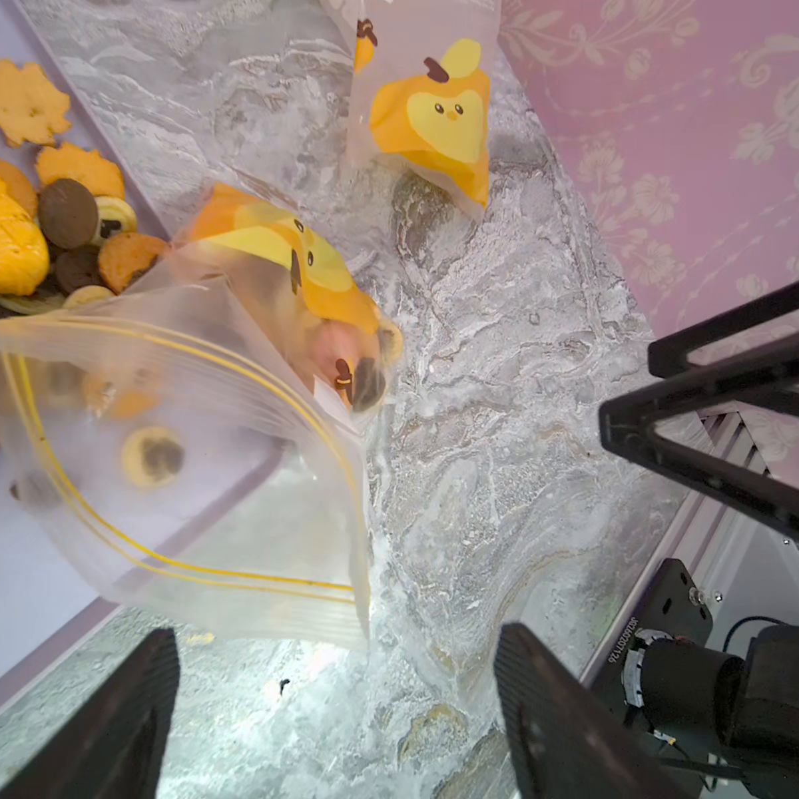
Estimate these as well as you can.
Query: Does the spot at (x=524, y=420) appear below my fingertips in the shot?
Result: No.
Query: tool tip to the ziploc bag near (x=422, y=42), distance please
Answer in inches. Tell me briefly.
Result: Estimated at 14.7 inches.
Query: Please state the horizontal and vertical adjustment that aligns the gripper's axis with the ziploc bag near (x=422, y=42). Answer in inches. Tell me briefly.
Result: You'd move 2.4 inches to the right and 6.0 inches up.
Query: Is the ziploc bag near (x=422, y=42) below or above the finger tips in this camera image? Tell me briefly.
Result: In the camera image, the ziploc bag near (x=422, y=42) is above the finger tips.
